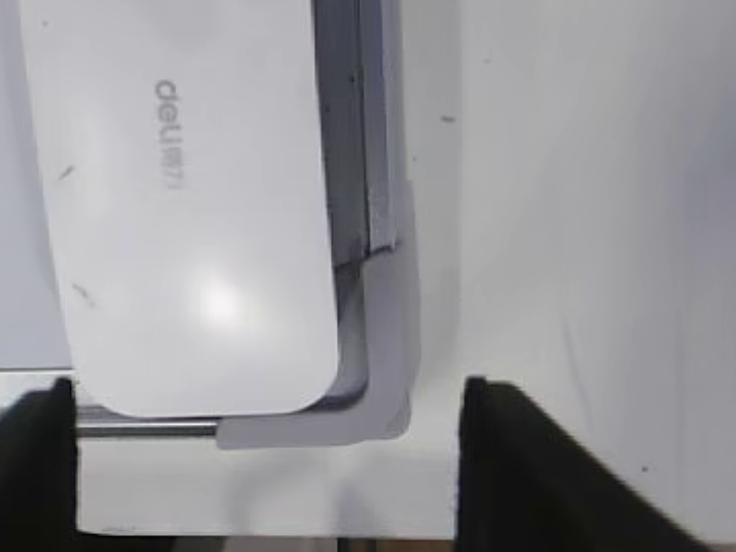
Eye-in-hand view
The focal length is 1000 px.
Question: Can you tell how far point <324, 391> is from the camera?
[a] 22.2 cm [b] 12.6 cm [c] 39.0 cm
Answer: a

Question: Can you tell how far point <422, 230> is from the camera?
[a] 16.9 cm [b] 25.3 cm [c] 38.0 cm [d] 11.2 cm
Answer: b

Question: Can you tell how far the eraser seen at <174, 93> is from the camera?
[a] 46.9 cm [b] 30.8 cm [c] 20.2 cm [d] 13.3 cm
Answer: c

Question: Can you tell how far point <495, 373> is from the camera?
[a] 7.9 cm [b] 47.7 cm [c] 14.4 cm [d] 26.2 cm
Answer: d

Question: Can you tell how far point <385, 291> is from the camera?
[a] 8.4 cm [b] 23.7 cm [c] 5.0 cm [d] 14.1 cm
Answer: b

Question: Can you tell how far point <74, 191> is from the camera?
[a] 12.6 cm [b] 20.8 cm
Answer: b

